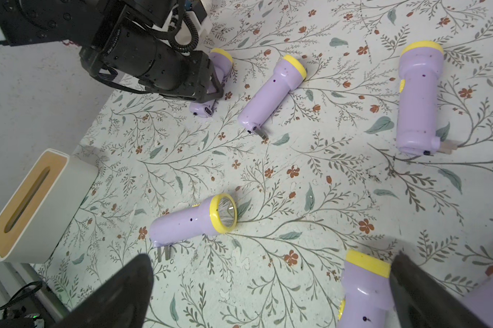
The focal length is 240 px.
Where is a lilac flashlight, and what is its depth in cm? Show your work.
Position in the image: (288, 76)
Edge pixels: (248, 132), (296, 59)
Size in the image = sqrt((296 - 248)**2 + (132 - 59)**2) = 87 px
True size ~ 12.2 cm
Distance = focal length * true size / size in the image = 240 * 12.2 / 87 = 33.7 cm
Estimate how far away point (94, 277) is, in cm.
37.8
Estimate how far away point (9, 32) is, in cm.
19.5
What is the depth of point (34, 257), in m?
0.422
